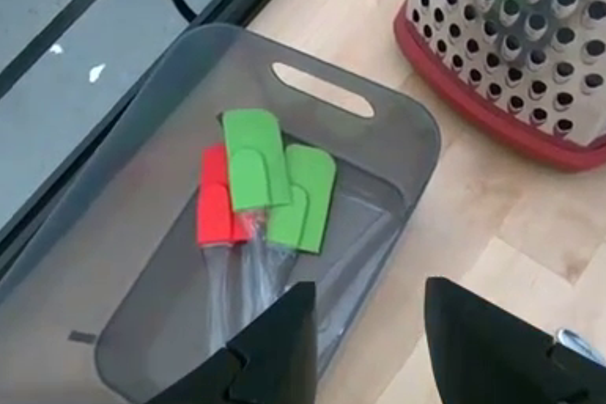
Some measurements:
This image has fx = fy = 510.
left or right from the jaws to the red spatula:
Left
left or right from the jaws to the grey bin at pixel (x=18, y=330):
Left
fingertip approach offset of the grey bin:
150 millimetres
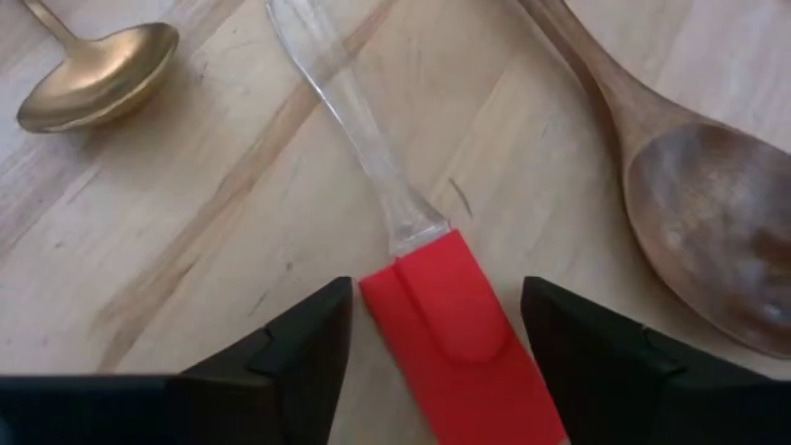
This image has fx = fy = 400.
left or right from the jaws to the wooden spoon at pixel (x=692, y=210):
Right
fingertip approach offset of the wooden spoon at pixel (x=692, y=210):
5 millimetres
